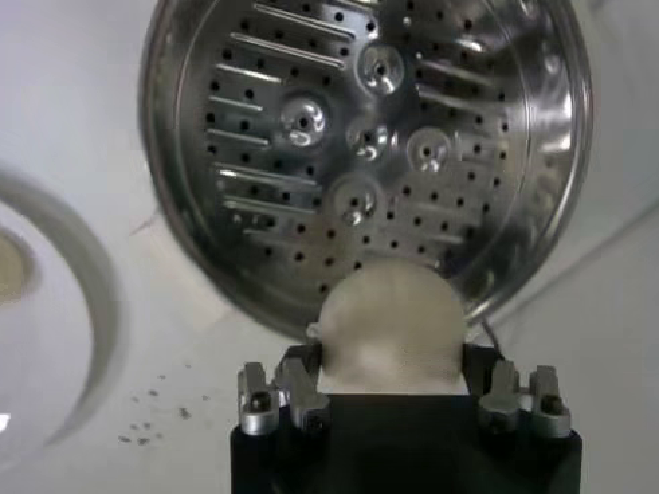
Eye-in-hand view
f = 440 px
Input: how much further back is the spot at pixel (128, 392) compared to the steamer at (363, 149)
In cm, please. Number only.
Output: 17
Input: What distance separates the spot at pixel (89, 98) from the camera? In cm, please. Number only.
Output: 45
Input: If I'm looking through this camera, how far away is the spot at pixel (436, 202)? In cm, please. Number only.
Output: 36
Input: 18 cm: is the spot at pixel (215, 108) farther than that from the camera? Write 1 for yes and 0 for no.
Output: 1
